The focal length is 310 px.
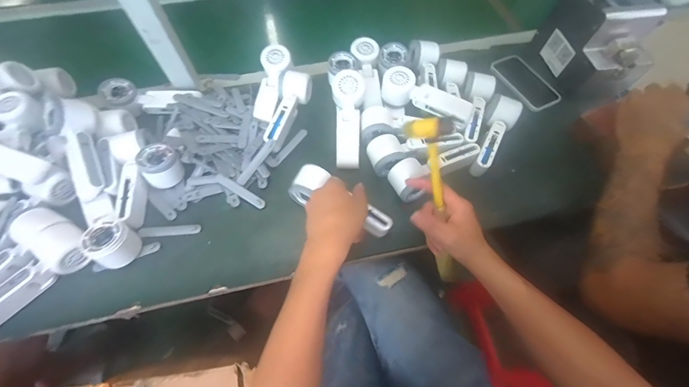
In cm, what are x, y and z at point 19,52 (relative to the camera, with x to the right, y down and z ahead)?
(-119.9, -52.0, 114.1)

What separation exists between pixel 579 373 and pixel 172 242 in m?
0.571

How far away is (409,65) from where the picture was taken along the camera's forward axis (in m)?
0.632

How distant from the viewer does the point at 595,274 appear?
0.411 meters

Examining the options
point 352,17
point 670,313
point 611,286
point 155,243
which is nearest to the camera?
point 670,313

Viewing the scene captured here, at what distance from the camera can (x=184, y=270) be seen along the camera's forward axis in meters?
0.460

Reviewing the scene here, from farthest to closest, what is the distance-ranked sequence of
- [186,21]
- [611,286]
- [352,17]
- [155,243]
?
[352,17] > [186,21] > [155,243] > [611,286]

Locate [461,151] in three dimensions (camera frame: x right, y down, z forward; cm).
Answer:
(19.7, -7.1, 52.1)

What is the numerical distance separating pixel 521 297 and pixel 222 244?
43.5 cm

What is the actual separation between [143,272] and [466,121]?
56.6 cm

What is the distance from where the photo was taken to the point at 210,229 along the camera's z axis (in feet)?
1.602

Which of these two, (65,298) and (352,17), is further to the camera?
(352,17)

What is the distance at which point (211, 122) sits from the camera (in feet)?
1.780

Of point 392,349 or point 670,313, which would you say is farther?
point 392,349

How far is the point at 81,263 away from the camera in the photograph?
441 mm

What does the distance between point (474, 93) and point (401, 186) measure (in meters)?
0.245

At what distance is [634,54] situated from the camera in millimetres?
568

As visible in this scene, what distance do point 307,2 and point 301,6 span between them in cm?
3.4

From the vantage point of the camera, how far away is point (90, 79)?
1278 mm

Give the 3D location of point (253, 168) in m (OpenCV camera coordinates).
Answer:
(-0.151, -0.041, 0.516)

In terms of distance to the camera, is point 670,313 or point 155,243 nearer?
point 670,313

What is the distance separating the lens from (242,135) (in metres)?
0.540

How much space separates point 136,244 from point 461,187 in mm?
523
